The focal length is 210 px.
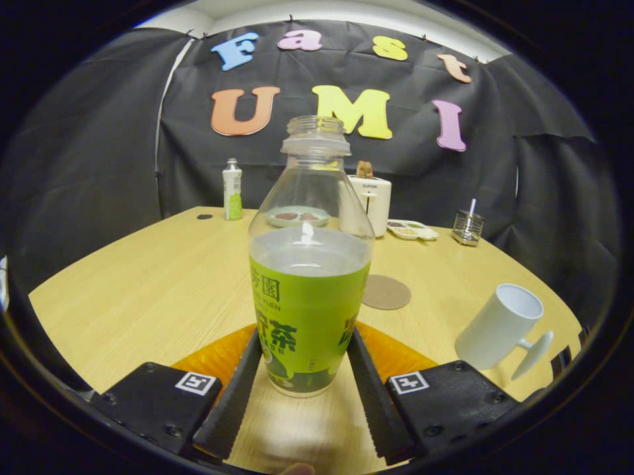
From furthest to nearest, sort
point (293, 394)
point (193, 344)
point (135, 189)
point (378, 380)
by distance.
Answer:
point (135, 189) > point (193, 344) > point (293, 394) > point (378, 380)

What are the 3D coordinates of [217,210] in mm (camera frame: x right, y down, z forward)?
(-370, -117, 729)

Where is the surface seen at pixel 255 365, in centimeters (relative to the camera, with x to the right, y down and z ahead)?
(-3.5, 8.6, 9.9)

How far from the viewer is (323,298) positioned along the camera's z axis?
0.086m

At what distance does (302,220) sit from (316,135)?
1.76 inches

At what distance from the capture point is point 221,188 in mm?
771

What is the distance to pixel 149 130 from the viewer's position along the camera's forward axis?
56.0 cm

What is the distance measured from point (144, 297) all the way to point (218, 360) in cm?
22.9

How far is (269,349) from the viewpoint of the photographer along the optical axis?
0.104 metres

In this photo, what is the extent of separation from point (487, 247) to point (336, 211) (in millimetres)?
678

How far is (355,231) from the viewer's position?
9.0cm

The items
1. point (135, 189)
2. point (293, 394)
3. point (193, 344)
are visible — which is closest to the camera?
point (293, 394)

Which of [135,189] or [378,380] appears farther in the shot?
[135,189]

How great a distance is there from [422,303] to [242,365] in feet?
0.843

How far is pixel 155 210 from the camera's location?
73.1 centimetres

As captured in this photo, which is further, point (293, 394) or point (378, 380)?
point (293, 394)

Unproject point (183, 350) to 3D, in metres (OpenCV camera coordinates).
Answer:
(-0.131, 0.129, 0.149)

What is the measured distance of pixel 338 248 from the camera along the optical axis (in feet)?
0.282

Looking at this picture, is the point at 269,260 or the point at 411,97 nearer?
the point at 269,260

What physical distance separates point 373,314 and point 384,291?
60 millimetres

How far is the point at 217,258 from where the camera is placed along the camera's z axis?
1.180ft

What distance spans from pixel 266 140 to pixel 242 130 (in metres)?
0.120

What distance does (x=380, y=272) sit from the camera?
0.346 meters
